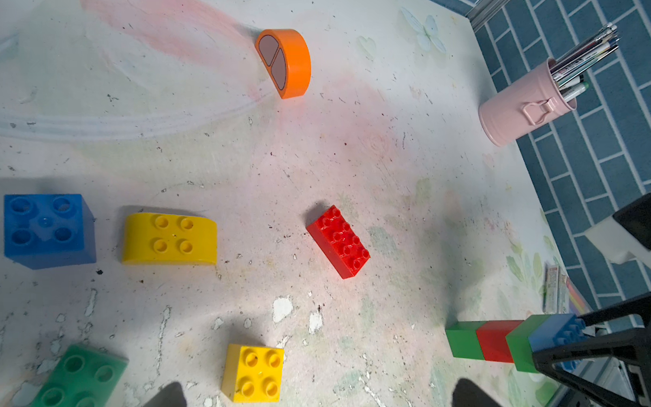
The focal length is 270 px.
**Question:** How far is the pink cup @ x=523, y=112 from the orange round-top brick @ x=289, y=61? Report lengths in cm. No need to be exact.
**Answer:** Looks like 45 cm.

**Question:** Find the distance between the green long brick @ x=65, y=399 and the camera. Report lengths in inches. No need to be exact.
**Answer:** Depth: 5 in.

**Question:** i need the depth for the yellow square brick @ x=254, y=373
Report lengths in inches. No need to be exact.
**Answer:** Close to 7 in.

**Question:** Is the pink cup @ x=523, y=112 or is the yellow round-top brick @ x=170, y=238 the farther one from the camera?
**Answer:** Looks like the pink cup.

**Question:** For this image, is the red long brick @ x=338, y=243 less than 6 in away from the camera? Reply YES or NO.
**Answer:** NO.

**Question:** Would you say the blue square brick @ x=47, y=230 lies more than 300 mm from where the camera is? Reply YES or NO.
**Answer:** NO.

